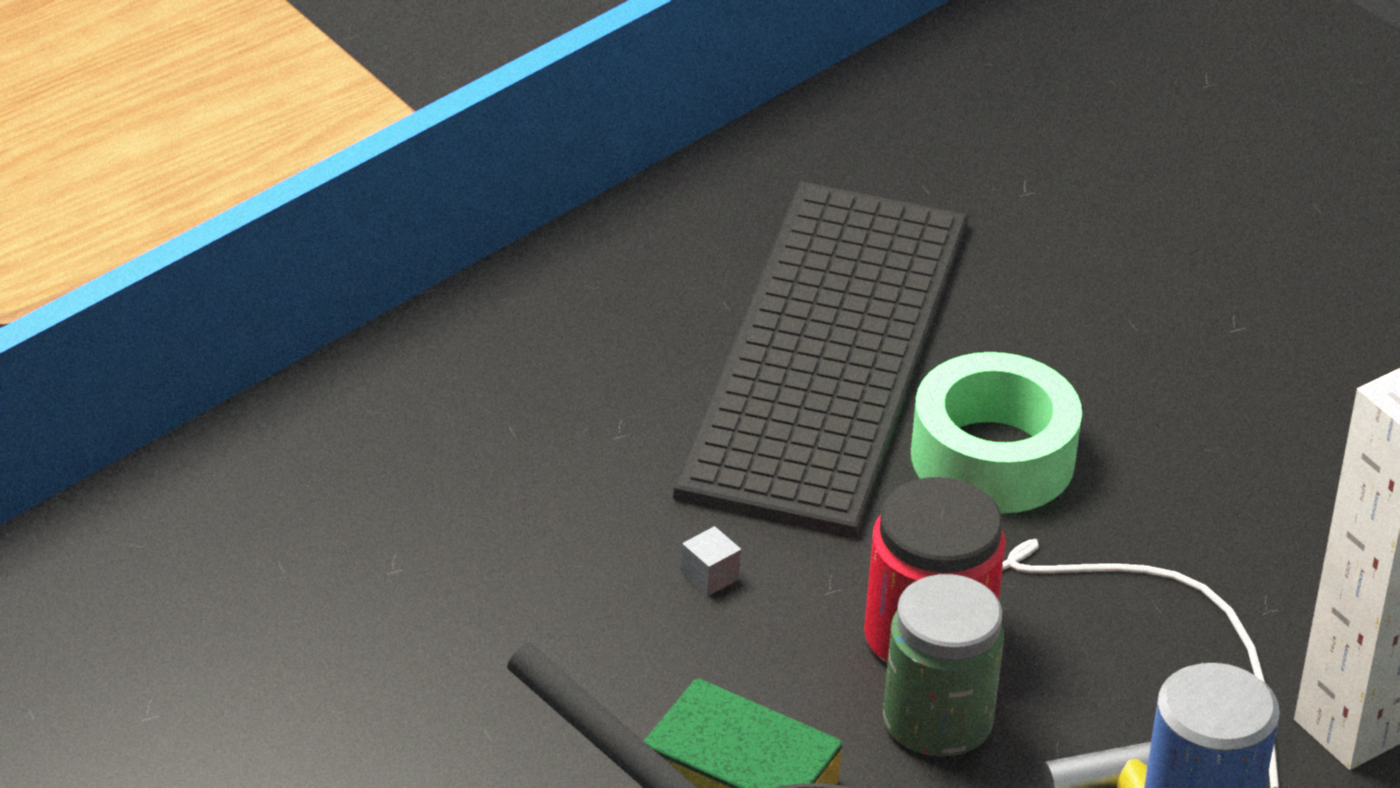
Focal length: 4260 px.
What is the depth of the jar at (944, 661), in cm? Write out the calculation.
Actual span ≈ 11.9 cm
Edge pixels: (935, 755), (953, 575)
Span in the image = √((953 − 935)² + (755 − 575)²) = 181 px
Depth = focal length × actual span / span in the image = 4260 × 11.9 / 181 = 280.1 cm
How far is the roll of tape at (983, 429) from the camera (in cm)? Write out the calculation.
Actual span ≈ 11.4 cm
Edge pixels: (914, 420), (1077, 443)
Span in the image = √((1077 − 914)² + (443 − 420)²) = 165 px
Depth = focal length × actual span / span in the image = 4260 × 11.4 / 165 = 294.3 cm
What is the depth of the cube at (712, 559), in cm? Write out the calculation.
Actual span ≈ 4.2 cm
Edge pixels: (683, 575), (737, 546)
Span in the image = √((737 − 683)² + (575 − 546)²) = 61 px
Depth = focal length × actual span / span in the image = 4260 × 4.2 / 61 = 293.3 cm
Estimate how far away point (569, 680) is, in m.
2.639
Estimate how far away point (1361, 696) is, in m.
2.731
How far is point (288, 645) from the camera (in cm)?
281.8
